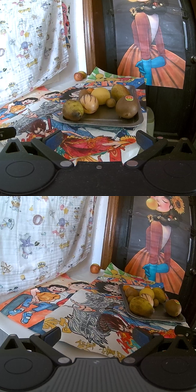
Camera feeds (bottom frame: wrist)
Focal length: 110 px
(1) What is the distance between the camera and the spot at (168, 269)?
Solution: It's roughly 34.2 in from the lens.
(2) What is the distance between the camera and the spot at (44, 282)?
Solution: It's roughly 14.8 in from the lens.
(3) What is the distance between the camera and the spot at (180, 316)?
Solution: It's roughly 11.2 in from the lens.
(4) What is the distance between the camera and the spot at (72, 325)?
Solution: It's roughly 8.0 in from the lens.
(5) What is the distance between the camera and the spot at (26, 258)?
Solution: It's roughly 10.0 in from the lens.
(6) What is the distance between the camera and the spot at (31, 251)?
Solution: It's roughly 10.5 in from the lens.
